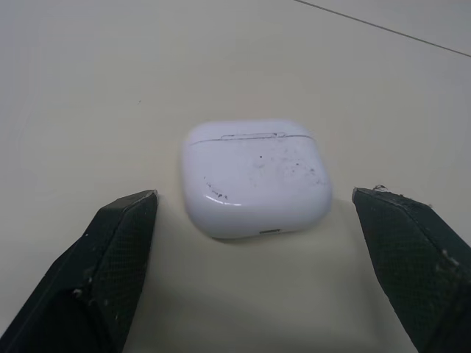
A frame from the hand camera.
The width across the white earbud case works out to 5cm.
